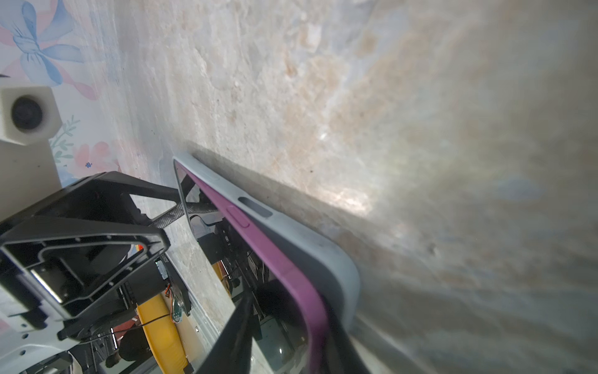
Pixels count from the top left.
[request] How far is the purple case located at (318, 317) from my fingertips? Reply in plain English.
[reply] From the fingertips, the distance to the purple case comes to 3.3cm.
